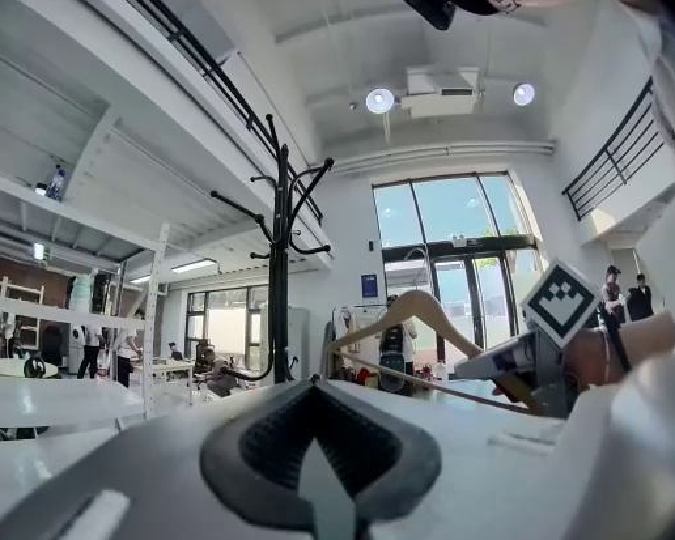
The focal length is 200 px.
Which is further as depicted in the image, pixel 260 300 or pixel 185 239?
pixel 260 300

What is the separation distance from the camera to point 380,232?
4.118 metres

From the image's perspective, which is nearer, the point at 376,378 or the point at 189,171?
the point at 189,171

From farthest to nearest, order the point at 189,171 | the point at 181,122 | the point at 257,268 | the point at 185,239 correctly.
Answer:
the point at 257,268 > the point at 185,239 > the point at 189,171 > the point at 181,122

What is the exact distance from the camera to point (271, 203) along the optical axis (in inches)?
75.07

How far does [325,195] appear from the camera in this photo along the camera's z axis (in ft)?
14.655

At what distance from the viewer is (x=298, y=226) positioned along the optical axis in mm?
2574

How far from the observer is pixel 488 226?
3.699 m

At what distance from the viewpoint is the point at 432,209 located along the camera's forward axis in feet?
13.218

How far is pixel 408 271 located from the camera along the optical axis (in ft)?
12.569

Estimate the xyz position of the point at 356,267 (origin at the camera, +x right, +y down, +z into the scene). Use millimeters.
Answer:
(375, -52, 3899)

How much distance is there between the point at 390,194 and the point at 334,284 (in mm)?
2405

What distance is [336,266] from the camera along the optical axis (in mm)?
3974

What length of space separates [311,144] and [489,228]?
166.08 inches

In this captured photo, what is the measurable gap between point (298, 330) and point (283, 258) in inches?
121.01

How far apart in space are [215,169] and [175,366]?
10.193 ft

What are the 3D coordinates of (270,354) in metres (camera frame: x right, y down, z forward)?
(-0.155, 0.201, 0.420)
